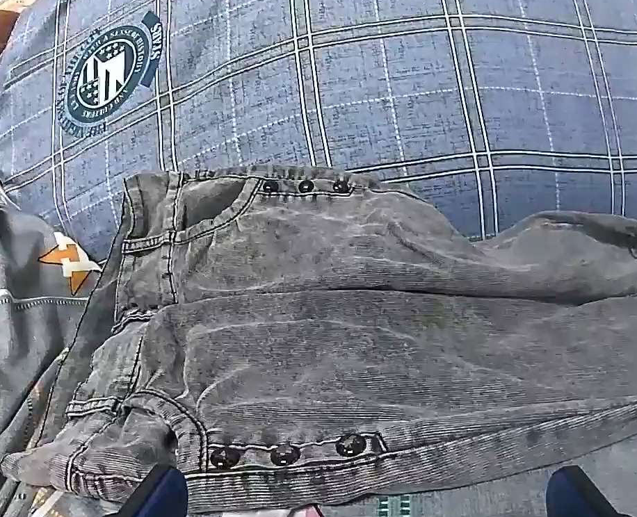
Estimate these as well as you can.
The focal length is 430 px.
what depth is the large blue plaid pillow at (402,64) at 0.402 meters
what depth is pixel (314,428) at 0.204 meters
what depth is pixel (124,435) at 0.212 meters
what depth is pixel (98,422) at 0.233 meters
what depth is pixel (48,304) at 0.392 meters
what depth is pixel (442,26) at 0.392 meters
